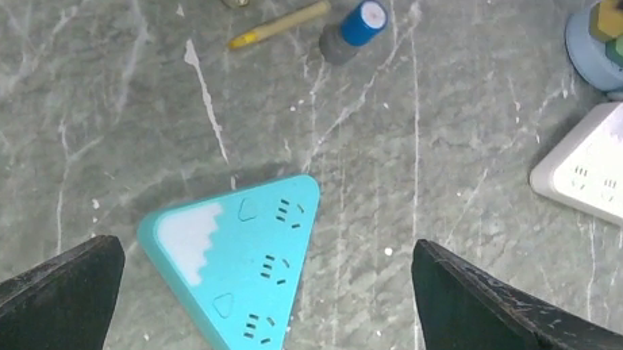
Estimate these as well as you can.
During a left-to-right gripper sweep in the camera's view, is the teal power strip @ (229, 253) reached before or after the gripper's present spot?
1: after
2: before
2
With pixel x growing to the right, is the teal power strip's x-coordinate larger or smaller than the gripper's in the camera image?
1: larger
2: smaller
2
